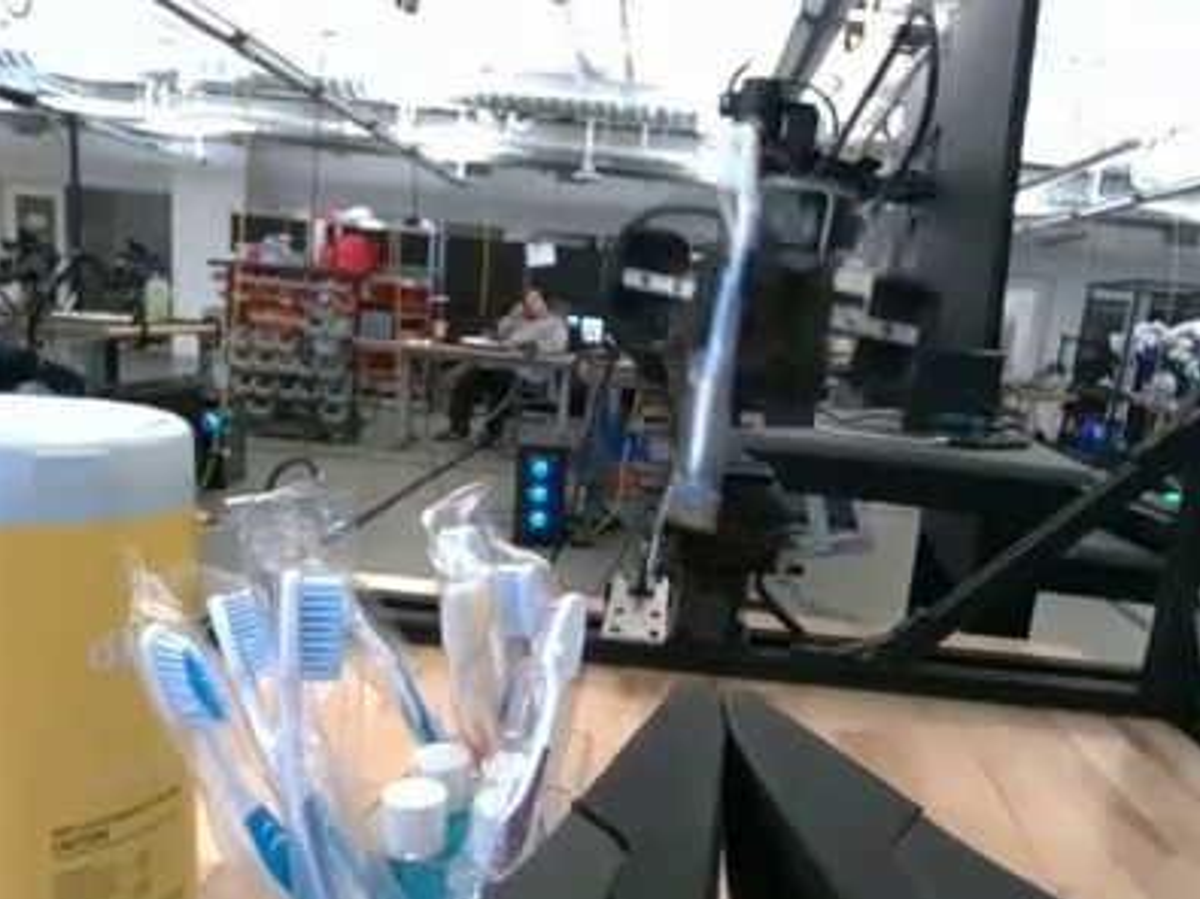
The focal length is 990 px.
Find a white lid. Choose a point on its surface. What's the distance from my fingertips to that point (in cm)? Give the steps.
Where the fingertips would meet: at (720, 728), depth ≈ 11.0 cm
White lid: at (414, 806), depth ≈ 35.8 cm
Forward = object depth − fingertip depth = 35.8 − 11.0 = 24.8 cm
Right of the fingertips ≈ -8.8 cm
Down from the fingertips ≈ 7.2 cm
Distance = √(forward² + right² + down²) = √(24.8² + (-8.8)² + 7.2²) = 27.3 cm
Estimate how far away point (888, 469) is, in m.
1.12
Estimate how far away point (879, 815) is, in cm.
7.5
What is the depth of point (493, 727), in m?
0.38
